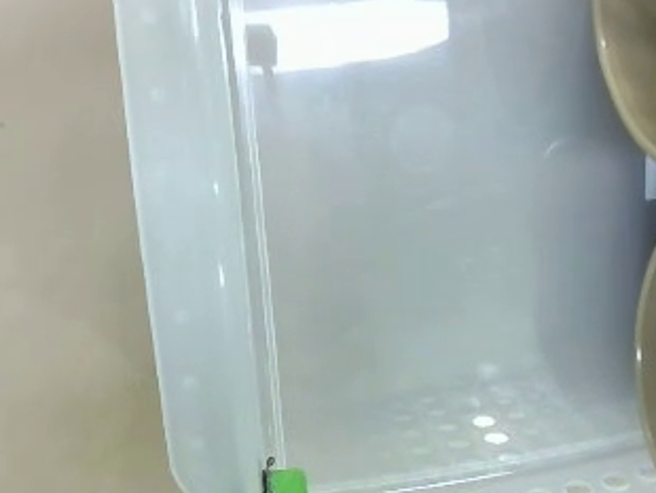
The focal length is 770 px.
Give me the depth of pixel (187, 218). Tell me briefly. Answer: Looks like 10.1 centimeters.
Give me the direct distance from pixel (390, 47) to pixel (187, 218). Tell me briefly. Answer: Roughly 10.7 centimeters in a straight line.
Could you tell me how far apart pixel (409, 85) and pixel (60, 487) really are? Tell me briefly. Answer: That's roughly 15.0 centimeters.
I'd like the distance from the camera to pixel (409, 85). Tell me briefly. Answer: Somewhere near 19.3 centimeters.
